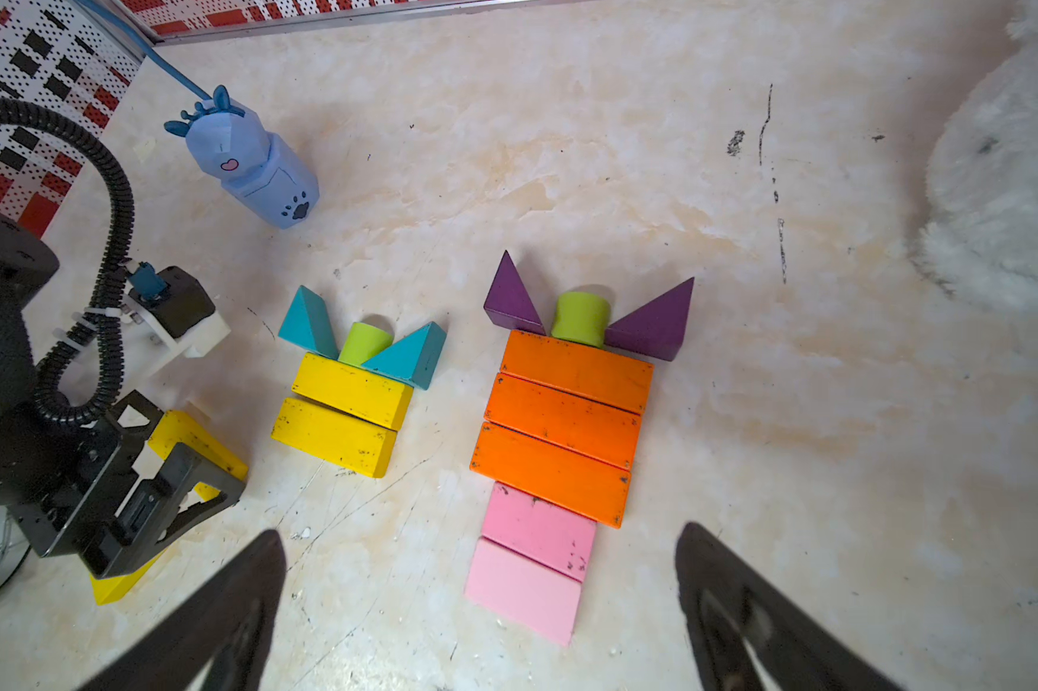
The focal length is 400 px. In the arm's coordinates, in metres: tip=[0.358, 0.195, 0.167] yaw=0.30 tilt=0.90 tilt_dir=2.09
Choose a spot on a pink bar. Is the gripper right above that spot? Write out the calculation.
Pink bar: at (538, 529)
Spot straight below the gripper: (540, 536)
Error right in the image ≈ 0.000 m
Error up in the image ≈ 0.003 m
Image right, in the arm's axes = (cos(yaw), sin(yaw)) = (cos(0.30), sin(0.30)) = (0.955, 0.296)
Image up, in the arm's axes = (-sin(yaw), cos(yaw)) = (-0.296, 0.955)
Move = error right * image right + error up * image up = 0.000 * (0.955, 0.296) + 0.003 * (-0.296, 0.955) = (-0.001, 0.003) m
New position = tip + move = (0.358, 0.195) + (-0.001, 0.003) = (0.357, 0.198) m
Length of the move = sqrt((-0.001)^2 + 0.003^2) = 0.003 m
Lined up (within 0.02 m)? 0.003 < 0.02, so yes
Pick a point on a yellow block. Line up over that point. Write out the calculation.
Yellow block: at (325, 433)
Spot straight below the gripper: (540, 536)
Error right in the image ≈ -0.145 m
Error up in the image ≈ 0.057 m
Image right, in the arm's axes = (cos(yaw), sin(yaw)) = (cos(0.30), sin(0.30)) = (0.955, 0.296)
Image up, in the arm's axes = (-sin(yaw), cos(yaw)) = (-0.296, 0.955)
Move = error right * image right + error up * image up = -0.145 * (0.955, 0.296) + 0.057 * (-0.296, 0.955) = (-0.155, 0.012) m
New position = tip + move = (0.358, 0.195) + (-0.155, 0.012) = (0.203, 0.207) m
Length of the move = sqrt((-0.155)^2 + 0.012^2) = 0.155 m
Lined up before the move (within 0.02 m)? 0.155 >= 0.02, so no
